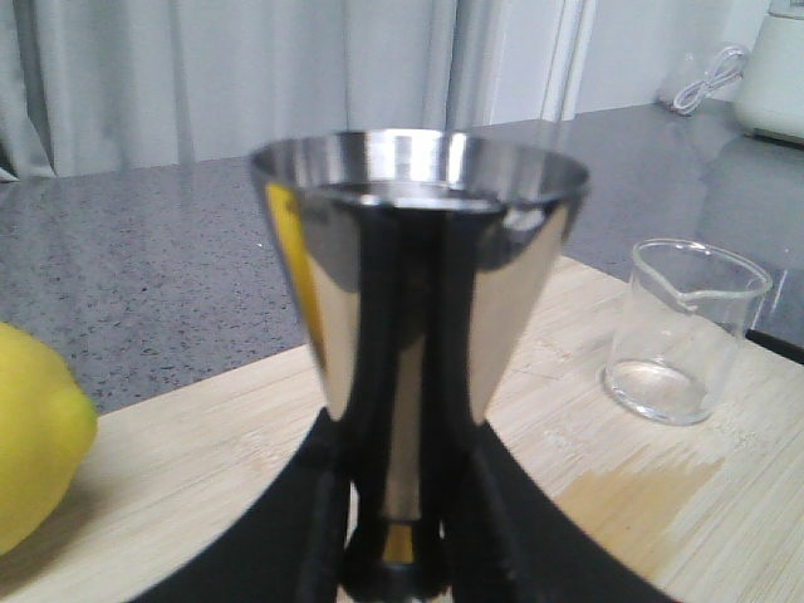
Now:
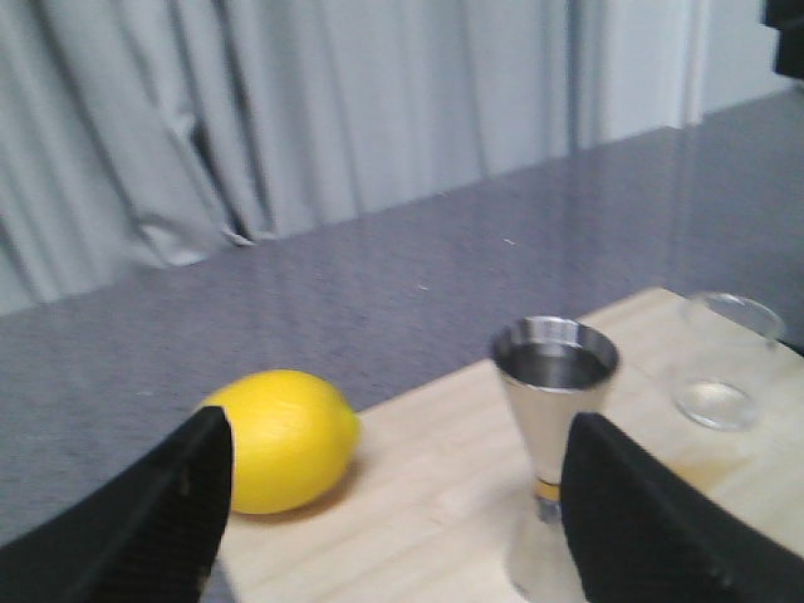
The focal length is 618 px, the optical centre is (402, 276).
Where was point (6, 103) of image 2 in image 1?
out of view
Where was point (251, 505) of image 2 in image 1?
out of view
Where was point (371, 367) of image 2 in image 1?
[163, 341]
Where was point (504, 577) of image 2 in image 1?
out of view
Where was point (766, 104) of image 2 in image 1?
[633, 112]
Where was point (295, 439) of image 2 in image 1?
out of view
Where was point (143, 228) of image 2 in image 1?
out of view
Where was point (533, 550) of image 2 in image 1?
out of view
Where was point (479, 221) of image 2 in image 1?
hidden
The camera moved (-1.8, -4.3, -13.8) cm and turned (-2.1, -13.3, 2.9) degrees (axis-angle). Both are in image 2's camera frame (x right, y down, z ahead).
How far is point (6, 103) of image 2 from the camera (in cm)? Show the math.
Match in image 1: out of view, so can't triangulate
Depth ≈ 49.5 cm
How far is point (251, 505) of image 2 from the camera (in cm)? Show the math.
Match in image 1: out of view, so can't triangulate
Depth ≈ 29.7 cm
